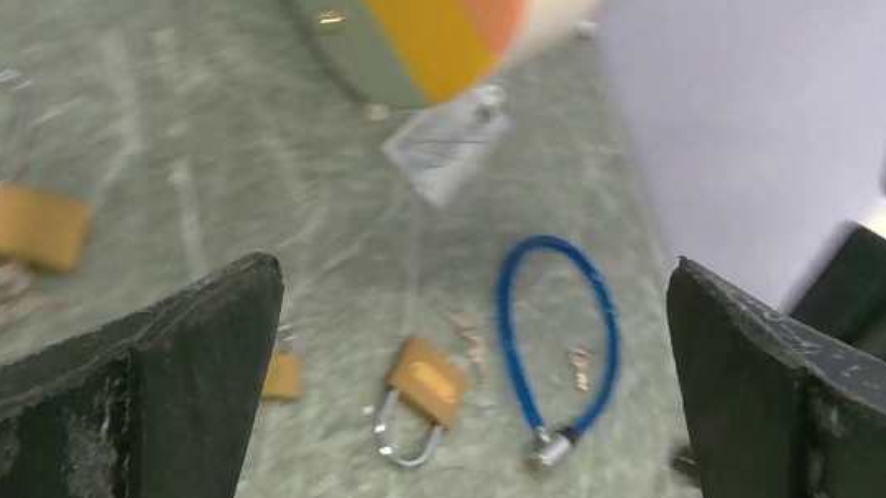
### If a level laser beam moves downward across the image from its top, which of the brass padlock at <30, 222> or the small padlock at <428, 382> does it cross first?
the brass padlock

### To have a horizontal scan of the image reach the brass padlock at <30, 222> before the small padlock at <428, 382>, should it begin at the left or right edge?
left

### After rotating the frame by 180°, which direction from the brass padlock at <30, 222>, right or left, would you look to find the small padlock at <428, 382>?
left

